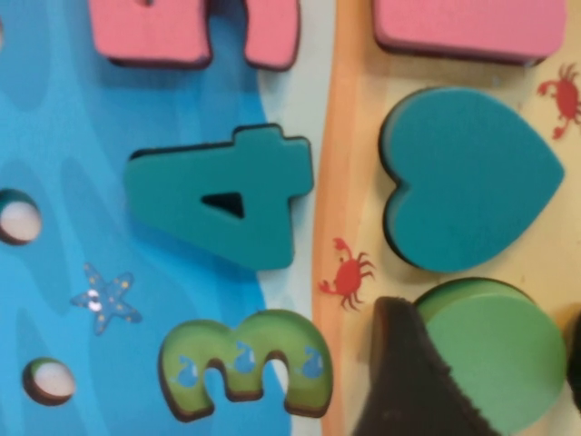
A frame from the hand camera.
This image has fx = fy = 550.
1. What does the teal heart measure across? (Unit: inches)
1.4 inches
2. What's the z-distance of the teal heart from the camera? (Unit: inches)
4.4 inches
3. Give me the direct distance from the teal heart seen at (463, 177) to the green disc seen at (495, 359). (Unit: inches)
1.6 inches
